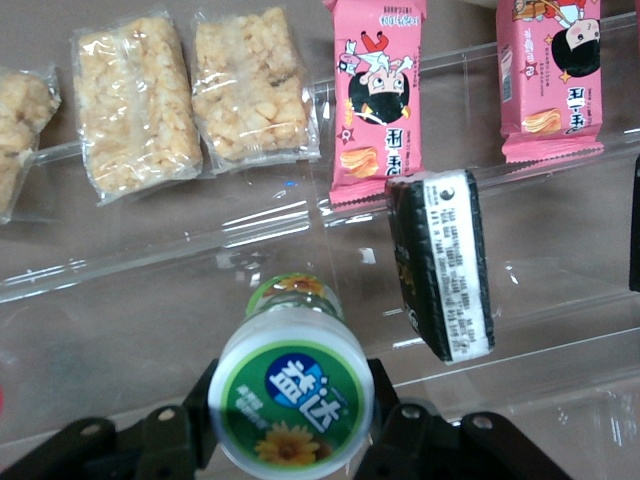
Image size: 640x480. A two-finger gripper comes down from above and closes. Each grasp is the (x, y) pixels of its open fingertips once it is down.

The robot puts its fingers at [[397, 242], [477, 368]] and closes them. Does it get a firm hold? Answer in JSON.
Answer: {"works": false, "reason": "finger_hits_object"}

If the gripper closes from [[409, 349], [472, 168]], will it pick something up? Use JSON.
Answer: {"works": true}

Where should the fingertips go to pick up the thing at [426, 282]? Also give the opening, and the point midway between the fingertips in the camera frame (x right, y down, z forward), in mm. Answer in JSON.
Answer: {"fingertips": [[348, 282], [509, 222]], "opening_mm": 79, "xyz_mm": [48, 5, 175]}

